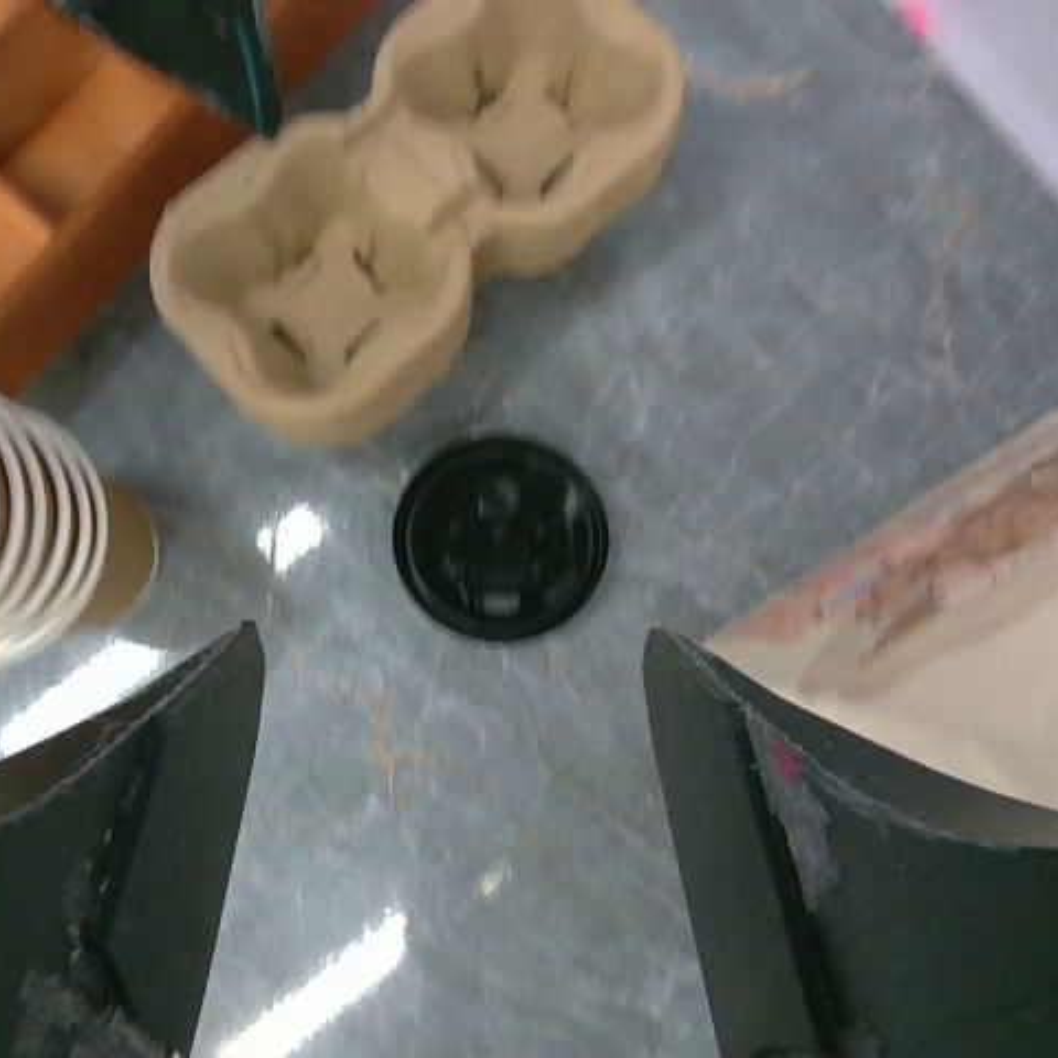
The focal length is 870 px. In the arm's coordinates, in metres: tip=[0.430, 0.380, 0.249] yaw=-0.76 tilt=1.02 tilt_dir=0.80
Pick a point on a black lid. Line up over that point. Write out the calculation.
Black lid: pixel (499, 523)
Spot straight below the gripper: (450, 663)
Gap right in the picture ~ 0.022 m
Gap up in the picture ~ 0.061 m
Picture right, in the arm's axes = (cos(yaw), sin(yaw)) = (cos(-0.76), sin(-0.76)) = (0.725, -0.689)
Picture up, in the arm's axes = (-sin(yaw), cos(yaw)) = (0.689, 0.725)
Move = gap right * picture right + gap up * picture up = 0.022 * (0.725, -0.689) + 0.061 * (0.689, 0.725) = (0.058, 0.029) m
Target = tip + move = (0.430, 0.380) + (0.058, 0.029) = (0.488, 0.409) m
Length of the move = sqrt(0.058**2 + 0.029**2) = 0.065 m
Lined up before the move (within 0.02 m)? 0.065 >= 0.02, so no
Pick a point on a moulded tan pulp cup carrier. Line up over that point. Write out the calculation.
Moulded tan pulp cup carrier: pixel (318, 265)
Spot straight below the gripper: (450, 663)
Gap right in the picture ~ -0.054 m
Gap up in the picture ~ 0.166 m
Picture right, in the arm's axes = (cos(yaw), sin(yaw)) = (cos(-0.76), sin(-0.76)) = (0.725, -0.689)
Picture up, in the arm's axes = (-sin(yaw), cos(yaw)) = (0.689, 0.725)
Move = gap right * picture right + gap up * picture up = -0.054 * (0.725, -0.689) + 0.166 * (0.689, 0.725) = (0.075, 0.158) m
Target = tip + move = (0.430, 0.380) + (0.075, 0.158) = (0.505, 0.538) m
Length of the move = sqrt(0.075**2 + 0.158**2) = 0.175 m
Lined up before the move (within 0.02 m)? 0.175 >= 0.02, so no
